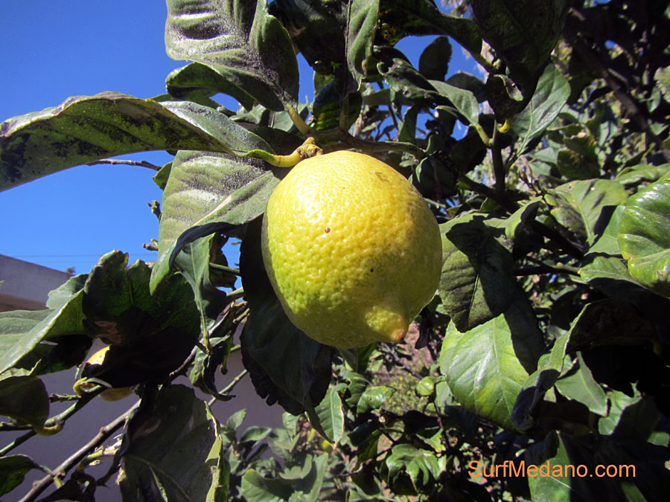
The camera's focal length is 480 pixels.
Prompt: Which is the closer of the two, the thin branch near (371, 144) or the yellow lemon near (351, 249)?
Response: yellow lemon

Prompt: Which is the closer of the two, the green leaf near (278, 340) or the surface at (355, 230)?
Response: surface at (355, 230)

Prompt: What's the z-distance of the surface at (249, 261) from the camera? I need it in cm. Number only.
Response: 20.9

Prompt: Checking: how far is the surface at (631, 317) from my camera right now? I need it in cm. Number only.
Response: 23.0

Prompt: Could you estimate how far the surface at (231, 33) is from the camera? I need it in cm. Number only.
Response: 20.9

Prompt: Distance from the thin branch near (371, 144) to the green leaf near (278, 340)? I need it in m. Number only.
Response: 0.096

